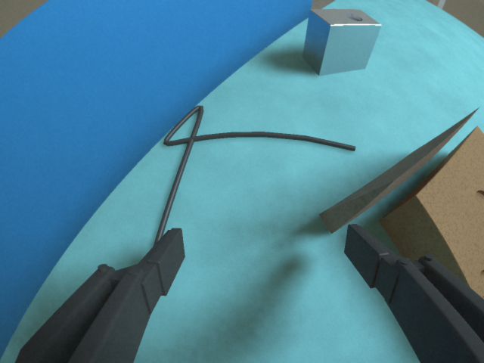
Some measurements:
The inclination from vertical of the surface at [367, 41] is 0 degrees.
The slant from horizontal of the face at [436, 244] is 90 degrees.
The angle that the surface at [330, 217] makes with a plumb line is 0 degrees.
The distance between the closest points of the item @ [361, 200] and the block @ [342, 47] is 12.1 centimeters.
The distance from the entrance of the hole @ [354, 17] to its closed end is 0.4 centimeters.
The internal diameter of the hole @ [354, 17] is 1.9 centimeters.
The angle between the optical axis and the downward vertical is 26 degrees.
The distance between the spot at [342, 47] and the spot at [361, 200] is 18.4 centimeters.
